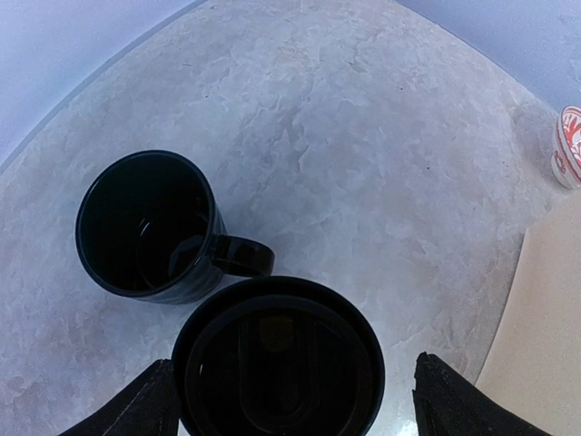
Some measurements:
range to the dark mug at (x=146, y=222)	22.5 cm
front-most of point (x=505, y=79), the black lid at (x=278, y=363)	the black lid at (x=278, y=363)
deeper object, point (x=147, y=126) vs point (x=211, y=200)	point (x=147, y=126)
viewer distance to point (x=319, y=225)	25.9 cm
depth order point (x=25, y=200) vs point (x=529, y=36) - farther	point (x=529, y=36)
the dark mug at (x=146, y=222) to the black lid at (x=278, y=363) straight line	16.1 cm
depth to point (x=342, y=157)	28.2 cm
